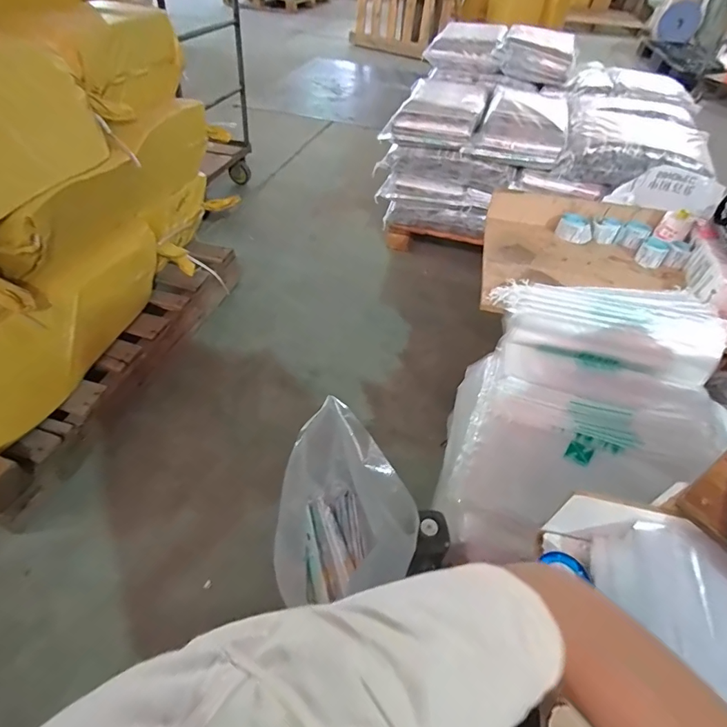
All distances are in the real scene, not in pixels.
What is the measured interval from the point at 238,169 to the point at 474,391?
6.459 ft

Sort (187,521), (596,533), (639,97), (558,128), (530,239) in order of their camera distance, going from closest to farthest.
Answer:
(596,533) < (187,521) < (530,239) < (558,128) < (639,97)

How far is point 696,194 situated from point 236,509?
160.9 cm

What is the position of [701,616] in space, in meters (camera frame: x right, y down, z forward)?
(0.363, 0.273, 0.461)

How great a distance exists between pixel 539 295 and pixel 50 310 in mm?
1223

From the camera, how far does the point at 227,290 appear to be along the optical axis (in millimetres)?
1624

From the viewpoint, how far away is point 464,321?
5.144ft

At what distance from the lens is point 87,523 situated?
1137mm

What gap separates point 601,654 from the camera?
0.261 m

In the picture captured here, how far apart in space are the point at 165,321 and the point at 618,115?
6.335 ft

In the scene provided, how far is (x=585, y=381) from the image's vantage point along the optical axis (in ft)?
3.138

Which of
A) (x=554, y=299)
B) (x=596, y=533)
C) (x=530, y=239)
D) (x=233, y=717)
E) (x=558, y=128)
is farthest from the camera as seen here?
(x=558, y=128)

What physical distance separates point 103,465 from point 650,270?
1557 millimetres

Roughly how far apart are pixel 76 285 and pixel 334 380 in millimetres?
775

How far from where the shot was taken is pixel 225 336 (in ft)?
4.954

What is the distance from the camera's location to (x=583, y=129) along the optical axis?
1655 millimetres

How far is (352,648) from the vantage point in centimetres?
18.5

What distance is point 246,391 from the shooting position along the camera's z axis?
1329 millimetres

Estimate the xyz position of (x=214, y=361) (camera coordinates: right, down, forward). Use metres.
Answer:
(-0.472, -0.008, 1.355)

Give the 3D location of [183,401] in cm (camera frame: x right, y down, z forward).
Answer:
(-54.4, 11.6, 129.6)

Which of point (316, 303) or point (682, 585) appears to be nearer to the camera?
point (682, 585)

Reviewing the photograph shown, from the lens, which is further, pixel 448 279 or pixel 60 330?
pixel 448 279

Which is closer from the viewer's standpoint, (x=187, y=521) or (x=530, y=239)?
(x=187, y=521)
